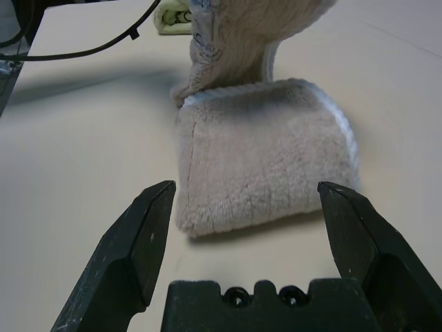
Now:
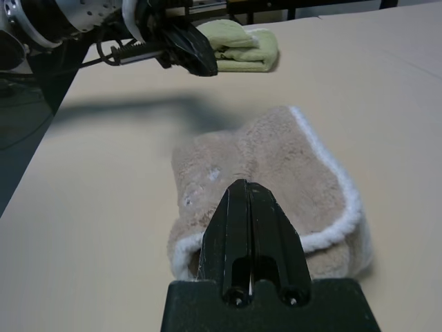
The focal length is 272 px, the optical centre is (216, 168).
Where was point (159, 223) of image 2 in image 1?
[148, 172]
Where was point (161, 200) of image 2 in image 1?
[147, 152]
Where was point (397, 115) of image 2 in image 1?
[361, 70]
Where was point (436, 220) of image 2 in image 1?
[399, 153]
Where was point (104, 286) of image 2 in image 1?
[100, 230]
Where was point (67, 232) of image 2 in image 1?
[52, 187]
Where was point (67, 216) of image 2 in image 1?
[49, 173]
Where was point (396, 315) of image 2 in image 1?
hidden
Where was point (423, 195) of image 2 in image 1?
[387, 134]
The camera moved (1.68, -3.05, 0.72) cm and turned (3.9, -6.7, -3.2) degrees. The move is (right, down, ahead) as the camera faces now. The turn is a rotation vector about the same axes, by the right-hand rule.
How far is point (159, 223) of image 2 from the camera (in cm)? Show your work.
In image 1: (148, 172)
Lens distortion: small
With the camera's turn undone = (148, 172) rotated by (-3.9, 6.7, 3.2) degrees = (180, 187)
Shift in y = 187 - 223 = -36 px
Pixels from centre = 187 - 168 = 19 px
Depth = (focal length * move down - pixels from centre * move ahead) / shift = (272 * (-3.05) - 19 * 0.72) / (-36) = (-829.6 - 13.68) / (-36) = -843.28 / (-36) = 23.4 cm
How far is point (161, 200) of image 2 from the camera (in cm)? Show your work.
In image 1: (147, 152)
Lens distortion: small
With the camera's turn undone = (147, 152) rotated by (-3.9, 6.7, 3.2) degrees = (181, 168)
Shift in y = 168 - 200 = -32 px
Pixels from centre = 168 - 168 = 0 px
Depth = (focal length * move down - pixels from centre * move ahead) / shift = (272 * (-3.05) - 0 * 0.72) / (-32) = (-829.6 - 0) / (-32) = -829.6 / (-32) = 25.9 cm
